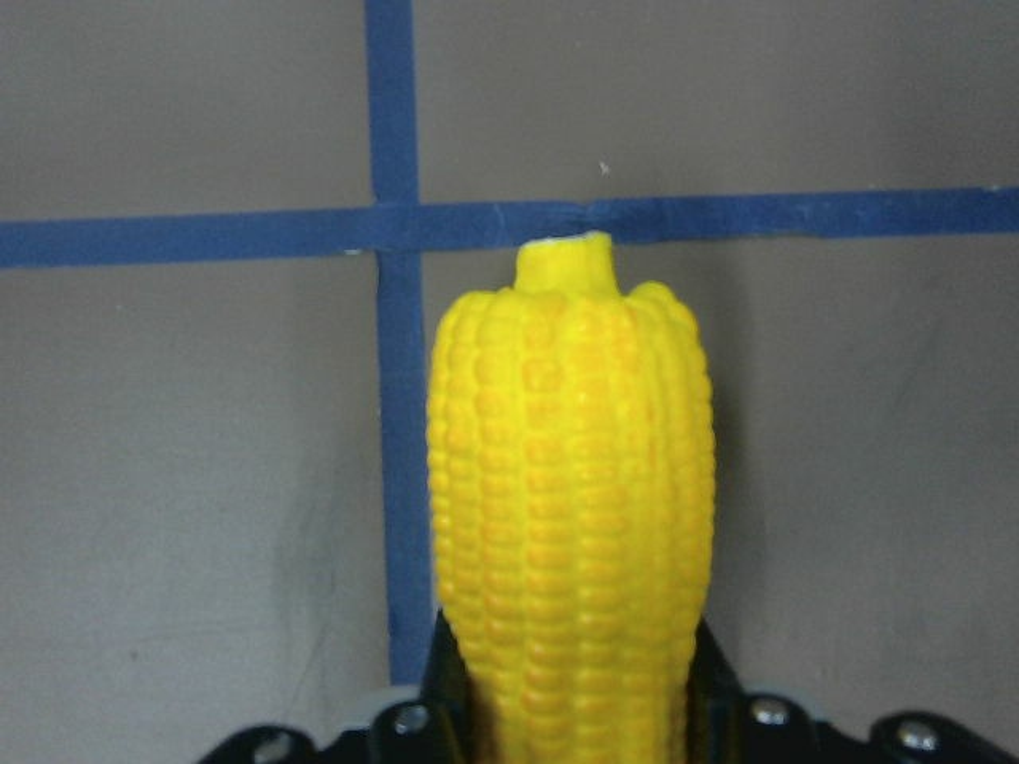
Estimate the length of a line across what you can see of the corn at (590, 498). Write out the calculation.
True span ~ 4.9 cm
Edge pixels: (432, 498), (712, 498)
Span in pixels = 712 - 432 = 280 px
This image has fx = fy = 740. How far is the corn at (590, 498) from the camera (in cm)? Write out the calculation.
Depth = focal length * true span / span in pixels = 740 * 4.9 / 280 = 13.0 cm
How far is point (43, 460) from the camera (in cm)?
16.2
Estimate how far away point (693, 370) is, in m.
0.127
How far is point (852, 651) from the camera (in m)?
0.166
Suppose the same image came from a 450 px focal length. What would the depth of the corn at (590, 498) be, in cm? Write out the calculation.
Depth = focal length * true span / span in pixels = 450 * 4.9 / 280 = 7.9 cm
